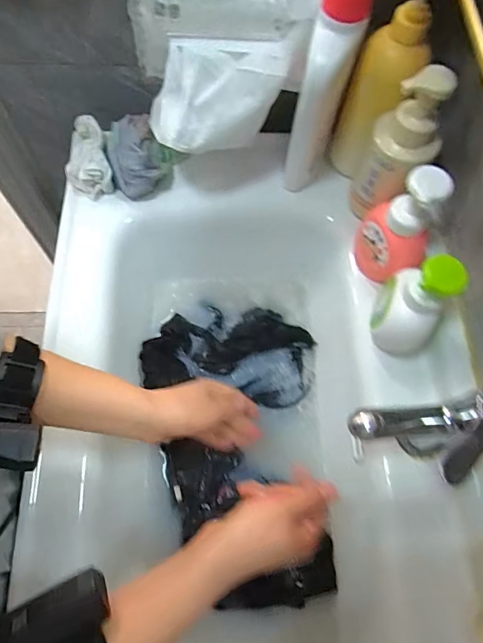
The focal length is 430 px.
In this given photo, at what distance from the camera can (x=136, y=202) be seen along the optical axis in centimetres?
60.0

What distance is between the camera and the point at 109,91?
2.174 ft

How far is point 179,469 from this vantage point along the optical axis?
0.561 m

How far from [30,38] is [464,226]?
0.603 metres

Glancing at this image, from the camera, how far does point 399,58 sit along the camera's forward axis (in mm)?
476

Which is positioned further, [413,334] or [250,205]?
[250,205]

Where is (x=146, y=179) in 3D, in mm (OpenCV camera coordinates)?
(-128, -191, 577)

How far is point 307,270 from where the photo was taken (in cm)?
64.9

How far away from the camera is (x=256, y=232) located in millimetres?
640

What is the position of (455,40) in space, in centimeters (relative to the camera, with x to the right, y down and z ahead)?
(28.4, -37.4, 58.5)

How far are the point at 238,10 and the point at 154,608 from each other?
0.568 meters

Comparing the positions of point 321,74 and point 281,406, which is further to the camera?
point 281,406

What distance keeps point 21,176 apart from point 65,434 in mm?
539

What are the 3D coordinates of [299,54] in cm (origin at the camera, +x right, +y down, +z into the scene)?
(6.5, -29.8, 48.8)

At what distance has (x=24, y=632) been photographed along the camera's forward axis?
0.267 metres

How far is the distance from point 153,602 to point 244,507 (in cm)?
9.5

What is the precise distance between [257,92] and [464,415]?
0.397 metres

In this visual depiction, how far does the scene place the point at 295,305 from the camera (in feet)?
2.191

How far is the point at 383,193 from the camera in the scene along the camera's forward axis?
1.756 feet

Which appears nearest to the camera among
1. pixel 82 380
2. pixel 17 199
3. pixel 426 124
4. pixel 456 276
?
pixel 82 380

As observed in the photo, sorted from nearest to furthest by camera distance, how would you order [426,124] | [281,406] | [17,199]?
[426,124] → [281,406] → [17,199]

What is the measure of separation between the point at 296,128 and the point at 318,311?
258 mm

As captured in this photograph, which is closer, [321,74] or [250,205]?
[321,74]
